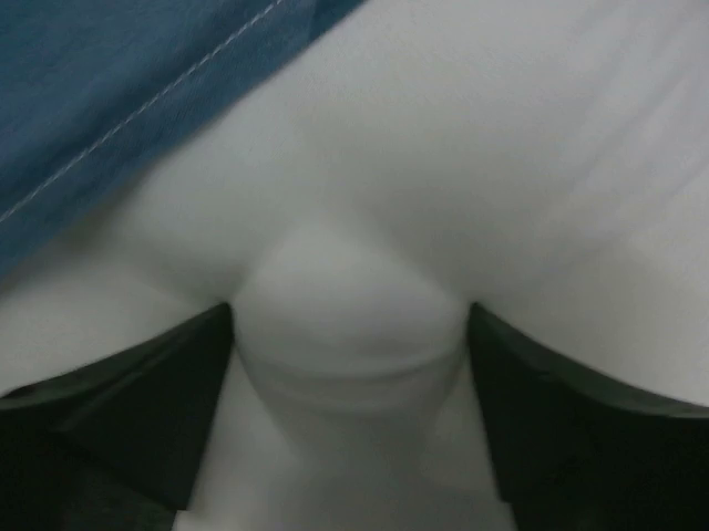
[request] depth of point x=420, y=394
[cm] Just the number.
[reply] 14.1
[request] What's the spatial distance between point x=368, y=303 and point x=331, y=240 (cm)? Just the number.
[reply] 2.2
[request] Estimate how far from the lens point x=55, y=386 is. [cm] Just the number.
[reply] 8.0
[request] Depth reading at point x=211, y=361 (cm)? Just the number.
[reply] 13.0
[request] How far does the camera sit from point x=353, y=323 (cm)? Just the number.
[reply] 13.2
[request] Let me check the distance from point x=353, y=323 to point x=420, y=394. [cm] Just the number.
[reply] 3.4
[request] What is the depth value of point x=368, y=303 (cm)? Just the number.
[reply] 13.2
